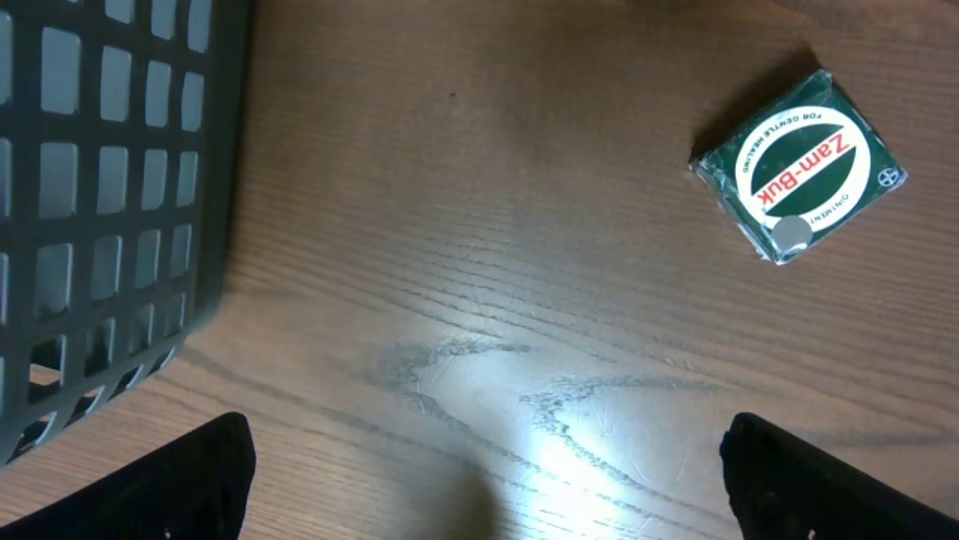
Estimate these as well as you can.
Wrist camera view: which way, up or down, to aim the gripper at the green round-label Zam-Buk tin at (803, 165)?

Up.

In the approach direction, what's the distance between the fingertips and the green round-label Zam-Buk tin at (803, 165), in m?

0.144 m.

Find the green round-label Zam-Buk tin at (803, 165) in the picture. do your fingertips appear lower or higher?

Lower.

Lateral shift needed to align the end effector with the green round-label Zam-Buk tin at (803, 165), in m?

Right by 0.144 m.

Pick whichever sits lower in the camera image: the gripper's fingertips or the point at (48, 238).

The gripper's fingertips.

